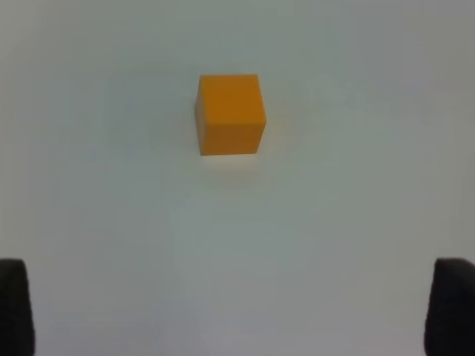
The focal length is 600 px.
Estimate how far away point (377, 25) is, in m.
0.48
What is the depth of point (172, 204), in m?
0.37
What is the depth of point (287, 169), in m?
0.39
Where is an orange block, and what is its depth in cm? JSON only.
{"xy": [229, 107], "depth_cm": 37.1}
